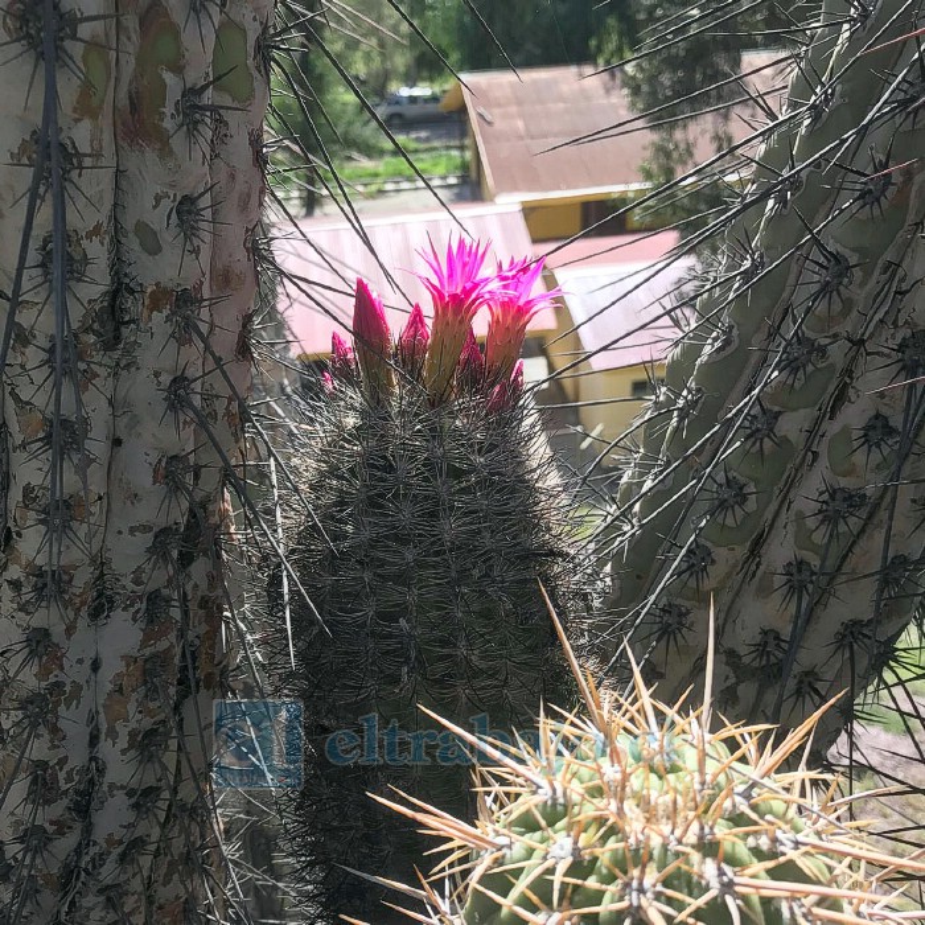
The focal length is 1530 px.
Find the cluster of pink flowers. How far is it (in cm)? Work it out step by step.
Pixel: (448, 331)
Opposite edges: (327, 381), (559, 291)
Span in pixels = √((559 − 327)² + (381 − 291)²) = 249 px
Actual span ≈ 8.0 cm
Depth = focal length × actual span / span in pixels = 1530 × 8.0 / 249 = 49.2 cm
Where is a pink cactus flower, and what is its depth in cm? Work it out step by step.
Pixel: (453, 307)
Opposite edges: (436, 398), (465, 241)
Span in pixels = √((465 − 436)² + (398 − 241)²) = 160 px
Actual span ≈ 5.1 cm
Depth = focal length × actual span / span in pixels = 1530 × 5.1 / 160 = 48.8 cm
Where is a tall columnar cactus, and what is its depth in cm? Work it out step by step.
Pixel: (418, 570)
Opposite edges: (365, 913), (471, 247)
Span in pixels = √((471 − 365)² + (913 − 247)²) = 674 px
Actual span ≈ 21.3 cm
Depth = focal length × actual span / span in pixels = 1530 × 21.3 / 674 = 48.4 cm
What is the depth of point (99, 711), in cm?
45.3
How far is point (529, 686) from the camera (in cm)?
48.6
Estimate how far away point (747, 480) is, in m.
0.477
